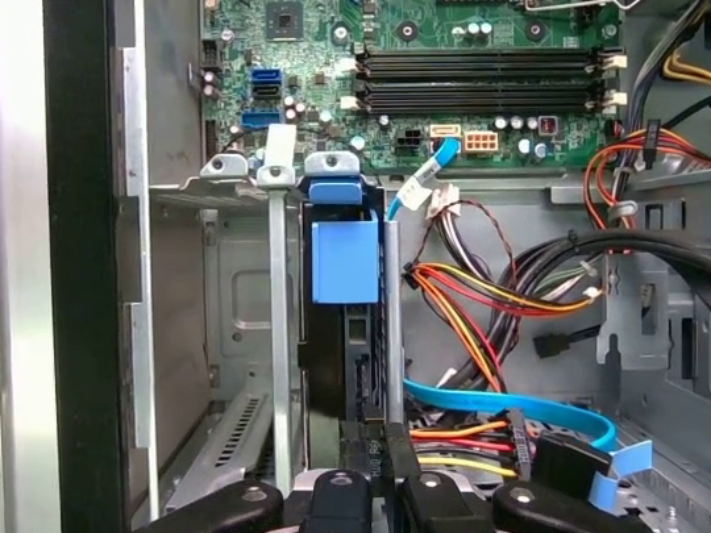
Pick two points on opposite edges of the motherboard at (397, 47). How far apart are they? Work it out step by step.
Physical size ≈ 24.1 cm
Edge pixels: (203, 47), (615, 47)
Size in the image = 615 - 203 = 412 px
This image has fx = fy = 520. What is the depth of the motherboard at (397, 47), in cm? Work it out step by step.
Distance from the camera = focal length * physical size / size in the image = 520 * 24.1 / 412 = 30.4 cm
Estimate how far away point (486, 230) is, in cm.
32.1
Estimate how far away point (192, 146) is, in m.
0.293
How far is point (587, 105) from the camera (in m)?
0.304
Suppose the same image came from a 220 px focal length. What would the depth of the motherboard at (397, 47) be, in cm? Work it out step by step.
Distance from the camera = focal length * physical size / size in the image = 220 * 24.1 / 412 = 12.9 cm
